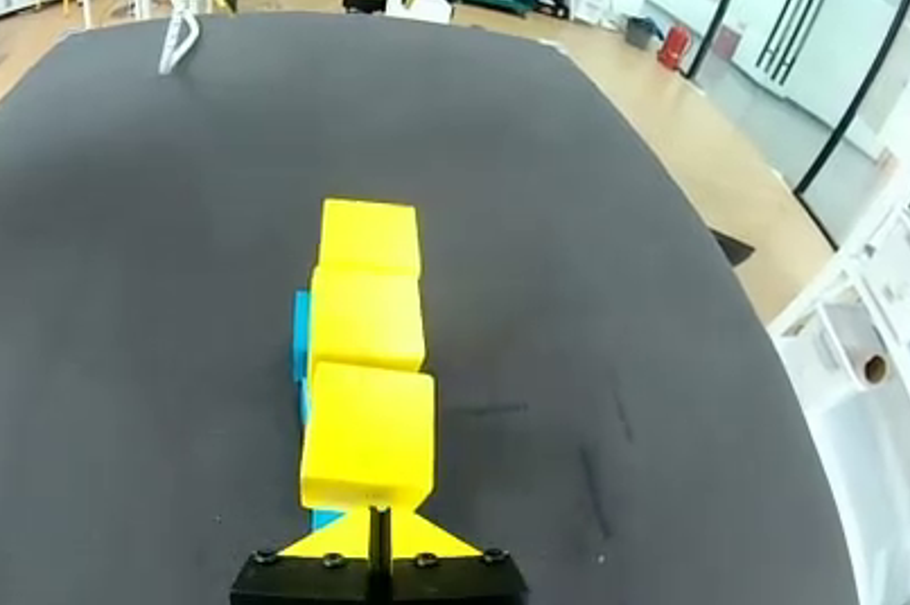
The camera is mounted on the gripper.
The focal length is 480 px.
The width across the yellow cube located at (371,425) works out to 3.0 centimetres.
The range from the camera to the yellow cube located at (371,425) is 11.2 centimetres.
